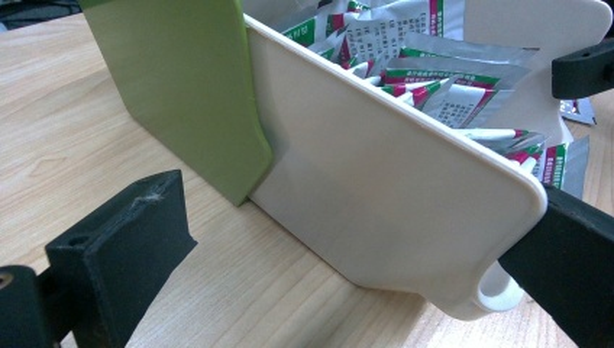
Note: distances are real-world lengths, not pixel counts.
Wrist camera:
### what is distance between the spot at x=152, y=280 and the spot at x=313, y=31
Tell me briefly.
I get 5.8 in.

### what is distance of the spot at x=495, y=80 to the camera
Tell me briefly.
That's 6.4 in.

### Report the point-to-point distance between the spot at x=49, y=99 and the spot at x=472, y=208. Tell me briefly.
~11.6 in

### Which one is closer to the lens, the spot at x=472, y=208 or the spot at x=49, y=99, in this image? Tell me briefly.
The spot at x=472, y=208 is closest.

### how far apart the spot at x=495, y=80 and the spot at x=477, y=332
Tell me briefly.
About 5.0 in, straight-line.

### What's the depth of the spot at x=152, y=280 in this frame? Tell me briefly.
It's roughly 2.9 in from the lens.

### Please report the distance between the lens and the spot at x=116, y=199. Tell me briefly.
Approximately 2.8 in.

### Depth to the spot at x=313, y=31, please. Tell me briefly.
That's 6.7 in.

